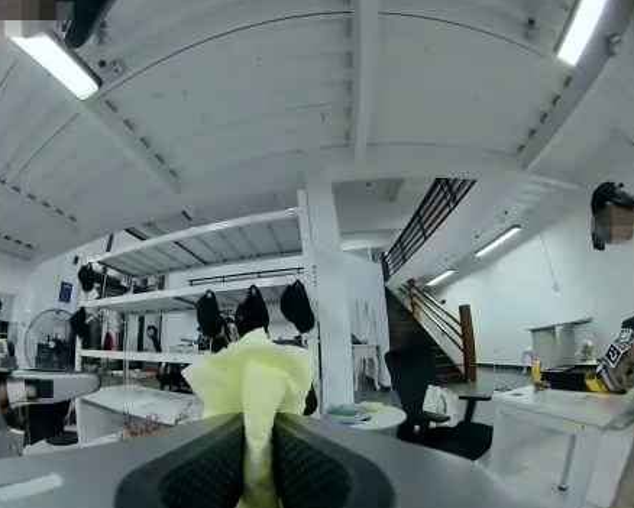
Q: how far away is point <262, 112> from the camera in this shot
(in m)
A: 1.787 m
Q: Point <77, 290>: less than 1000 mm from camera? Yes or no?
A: no
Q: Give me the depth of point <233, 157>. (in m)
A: 2.162 m
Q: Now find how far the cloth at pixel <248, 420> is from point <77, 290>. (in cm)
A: 591.0 cm
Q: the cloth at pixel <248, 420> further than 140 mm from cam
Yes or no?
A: no
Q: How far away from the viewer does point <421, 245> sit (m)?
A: 5.078 m
